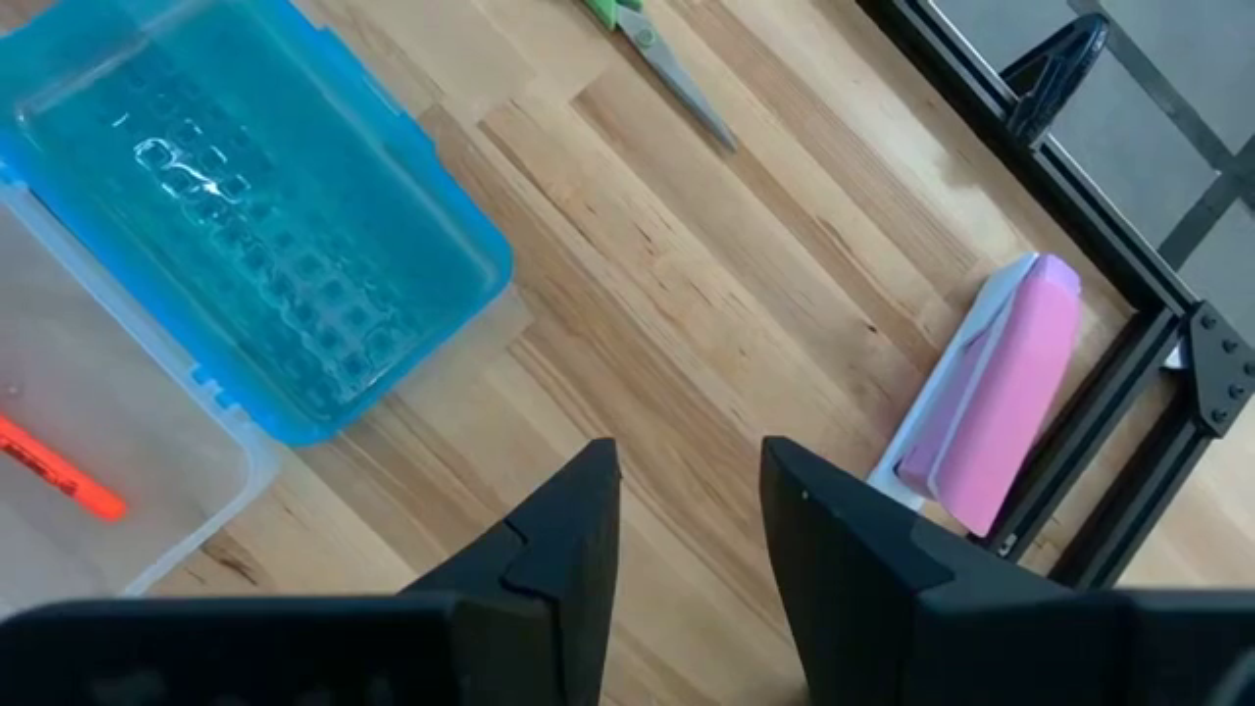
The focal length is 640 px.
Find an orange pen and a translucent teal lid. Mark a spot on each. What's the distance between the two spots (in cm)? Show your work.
Orange pen: pixel (36, 457), depth: about 27.4 cm
Translucent teal lid: pixel (210, 144), depth: about 30.8 cm
Difference across the image: about 15.7 cm
Depth difference = 30.8 - 27.4 = 3.4 cm
Distance = sqrt(difference across the image^2 + depth difference^2) = sqrt(15.7^2 + 3.4^2) = 16.1 cm
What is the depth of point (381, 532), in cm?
30.5
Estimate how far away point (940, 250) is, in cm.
38.9
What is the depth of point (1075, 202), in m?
0.393
